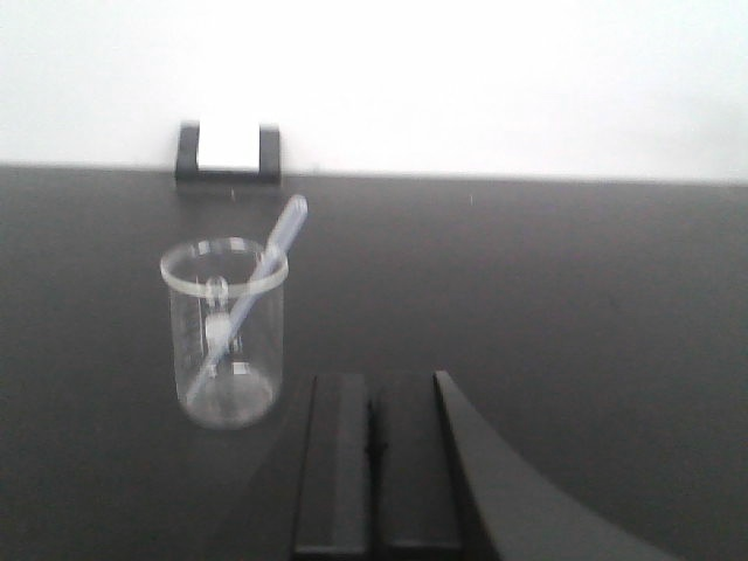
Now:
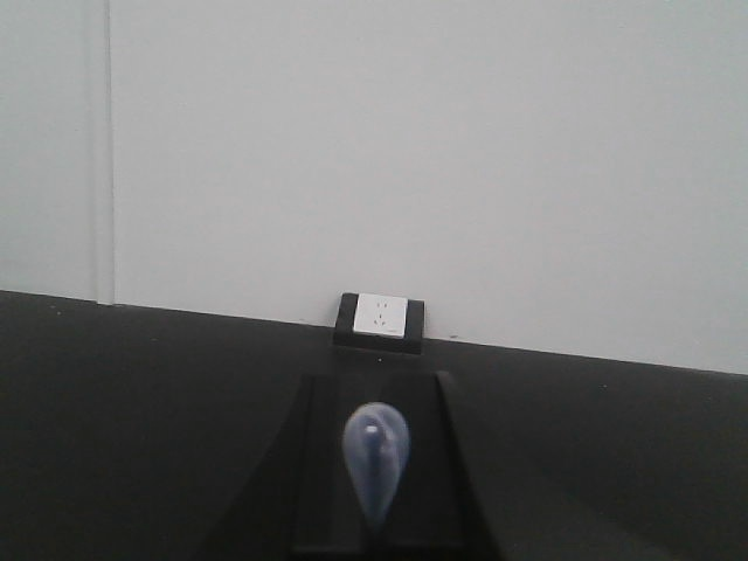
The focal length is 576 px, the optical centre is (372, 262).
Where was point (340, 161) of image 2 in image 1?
out of view
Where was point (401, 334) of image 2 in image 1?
[255, 167]
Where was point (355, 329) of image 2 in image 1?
[201, 165]
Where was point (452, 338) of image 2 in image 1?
[314, 166]
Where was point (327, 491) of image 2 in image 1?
on the gripper
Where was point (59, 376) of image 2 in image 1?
out of view
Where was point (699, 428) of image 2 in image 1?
[560, 223]
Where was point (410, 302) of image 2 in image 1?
[262, 128]
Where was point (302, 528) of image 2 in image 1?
on the gripper
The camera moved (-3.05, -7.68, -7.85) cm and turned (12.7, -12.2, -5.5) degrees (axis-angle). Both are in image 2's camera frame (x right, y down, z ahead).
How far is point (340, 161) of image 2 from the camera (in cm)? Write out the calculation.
Match in image 1: out of view, so can't triangulate
Depth by eye ≈ 96.9 cm
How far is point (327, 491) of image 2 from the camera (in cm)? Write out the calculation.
Match in image 1: it moves with the camera, so can't triangulate
Depth by eye ≈ 8.8 cm
